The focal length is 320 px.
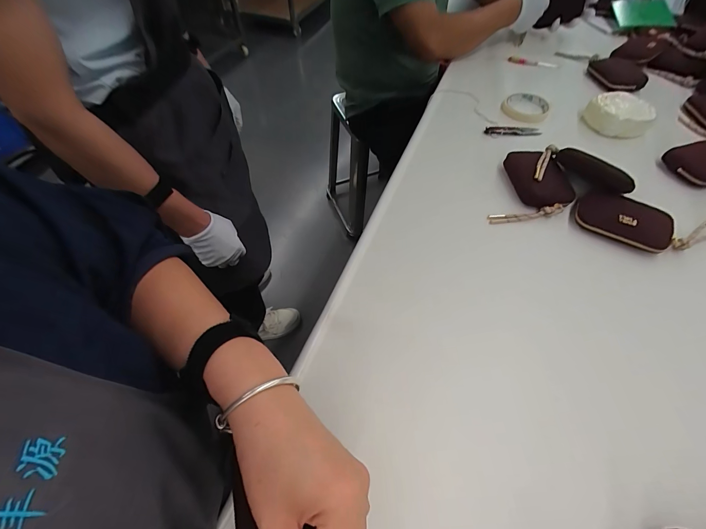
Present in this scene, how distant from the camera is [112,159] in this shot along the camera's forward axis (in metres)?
0.398

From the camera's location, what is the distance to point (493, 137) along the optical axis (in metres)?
0.604

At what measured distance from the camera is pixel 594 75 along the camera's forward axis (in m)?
0.728

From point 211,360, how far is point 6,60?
1.200 ft

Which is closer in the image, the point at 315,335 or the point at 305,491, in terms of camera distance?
the point at 305,491

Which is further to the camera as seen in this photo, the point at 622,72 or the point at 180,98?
the point at 622,72

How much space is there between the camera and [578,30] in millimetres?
821

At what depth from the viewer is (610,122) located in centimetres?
58.8

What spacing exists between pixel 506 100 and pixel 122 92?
67.8 cm

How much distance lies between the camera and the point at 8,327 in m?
0.168

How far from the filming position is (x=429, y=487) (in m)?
0.327

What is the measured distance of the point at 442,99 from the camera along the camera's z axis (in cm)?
67.3

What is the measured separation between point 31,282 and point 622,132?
83.6cm

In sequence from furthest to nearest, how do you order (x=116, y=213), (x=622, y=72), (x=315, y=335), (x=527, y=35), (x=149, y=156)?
1. (x=527, y=35)
2. (x=622, y=72)
3. (x=149, y=156)
4. (x=315, y=335)
5. (x=116, y=213)

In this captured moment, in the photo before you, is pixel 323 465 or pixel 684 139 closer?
pixel 323 465

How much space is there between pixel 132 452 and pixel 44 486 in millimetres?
44

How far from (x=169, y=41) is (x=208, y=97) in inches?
4.89

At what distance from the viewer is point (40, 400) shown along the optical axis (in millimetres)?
160

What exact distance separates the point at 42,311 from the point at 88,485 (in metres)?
0.095

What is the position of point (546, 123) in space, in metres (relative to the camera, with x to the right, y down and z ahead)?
(0.381, -0.278, 0.625)

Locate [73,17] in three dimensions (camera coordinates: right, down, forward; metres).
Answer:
(-0.305, -0.270, 0.347)

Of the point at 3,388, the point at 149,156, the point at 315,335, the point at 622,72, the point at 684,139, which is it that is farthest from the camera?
the point at 622,72

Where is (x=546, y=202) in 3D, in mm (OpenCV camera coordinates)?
(300, -96, 494)
